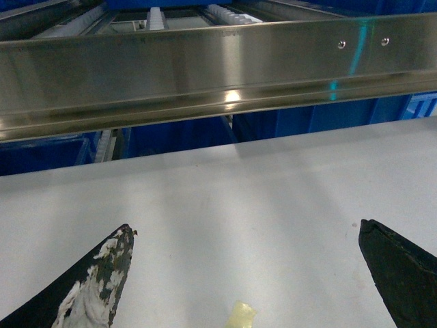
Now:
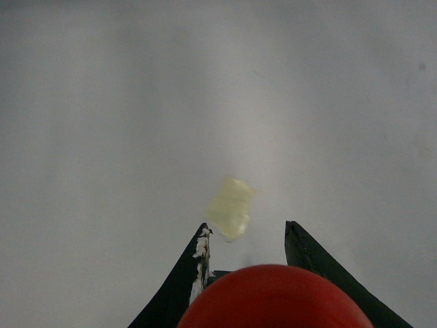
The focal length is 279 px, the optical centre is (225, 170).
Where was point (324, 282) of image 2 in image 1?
on the gripper
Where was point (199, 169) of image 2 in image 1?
[220, 296]
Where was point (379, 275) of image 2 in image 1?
out of view
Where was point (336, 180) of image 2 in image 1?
[305, 304]
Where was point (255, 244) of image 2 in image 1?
out of view
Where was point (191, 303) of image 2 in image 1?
on the gripper
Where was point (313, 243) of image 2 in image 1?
on the gripper
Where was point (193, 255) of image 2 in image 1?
on the gripper
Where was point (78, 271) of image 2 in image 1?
out of view
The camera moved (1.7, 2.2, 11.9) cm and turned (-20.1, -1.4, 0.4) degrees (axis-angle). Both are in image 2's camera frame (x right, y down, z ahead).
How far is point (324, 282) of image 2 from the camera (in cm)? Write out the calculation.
Match in image 1: it moves with the camera, so can't triangulate
Depth ≈ 6.9 cm
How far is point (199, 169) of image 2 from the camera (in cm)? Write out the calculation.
Match in image 1: (220, 296)
Lens distortion: small
With the camera's turn undone = (220, 296) rotated by (20.1, 1.4, -0.4) degrees = (228, 191)
Disparity in x = 228 - 199 = 29 px
Pixels from centre = 228 - 225 = 3 px
Depth = (focal length · move right - pixels from centre · move ahead) / disparity = (279 · 1.7 - 3 · 11.9) / 29 = (474.3 - 35.7) / 29 = 438.6 / 29 = 15.1 cm
